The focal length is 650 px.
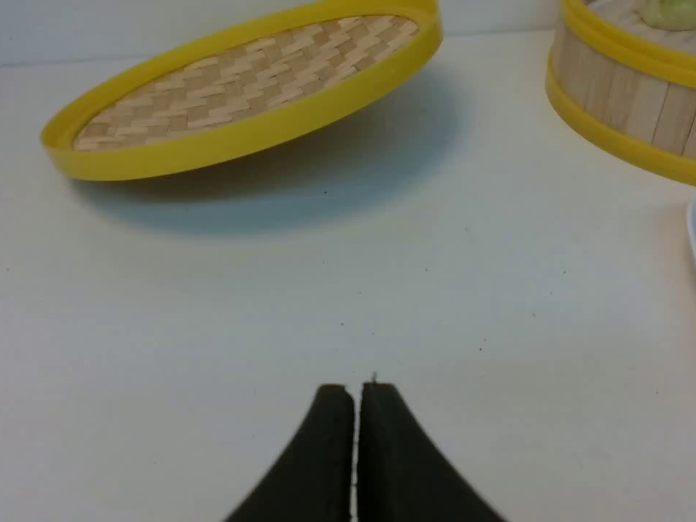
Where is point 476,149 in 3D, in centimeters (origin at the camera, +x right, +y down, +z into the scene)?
(8.4, -7.3, 43.0)

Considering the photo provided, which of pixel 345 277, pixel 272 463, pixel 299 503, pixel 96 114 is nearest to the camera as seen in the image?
pixel 299 503

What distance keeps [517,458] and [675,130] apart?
22.8 cm

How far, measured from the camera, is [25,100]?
0.503m

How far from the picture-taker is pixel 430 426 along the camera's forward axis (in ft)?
0.893

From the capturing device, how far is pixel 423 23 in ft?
1.334

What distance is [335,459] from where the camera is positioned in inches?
3.45

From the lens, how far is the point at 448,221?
37.4 centimetres

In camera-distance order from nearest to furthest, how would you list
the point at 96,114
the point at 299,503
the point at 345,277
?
the point at 299,503 → the point at 345,277 → the point at 96,114

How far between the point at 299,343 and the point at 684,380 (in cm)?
17.1

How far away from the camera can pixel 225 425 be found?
10.84 inches

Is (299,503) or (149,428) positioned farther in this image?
(149,428)

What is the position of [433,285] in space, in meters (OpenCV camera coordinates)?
(0.044, 0.013, 0.336)

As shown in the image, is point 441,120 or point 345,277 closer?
point 345,277

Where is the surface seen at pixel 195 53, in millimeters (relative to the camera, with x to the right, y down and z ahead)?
(-119, -162, 514)

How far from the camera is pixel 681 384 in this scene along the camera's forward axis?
0.936 ft

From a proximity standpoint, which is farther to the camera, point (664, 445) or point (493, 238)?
point (493, 238)

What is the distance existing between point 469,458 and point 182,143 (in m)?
0.194

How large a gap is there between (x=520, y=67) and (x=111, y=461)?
41.3 centimetres

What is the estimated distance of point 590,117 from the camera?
1.385 feet

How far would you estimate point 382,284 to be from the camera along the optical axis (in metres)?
0.337

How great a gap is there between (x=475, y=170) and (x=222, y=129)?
0.172 m

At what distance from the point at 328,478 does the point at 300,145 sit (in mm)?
372
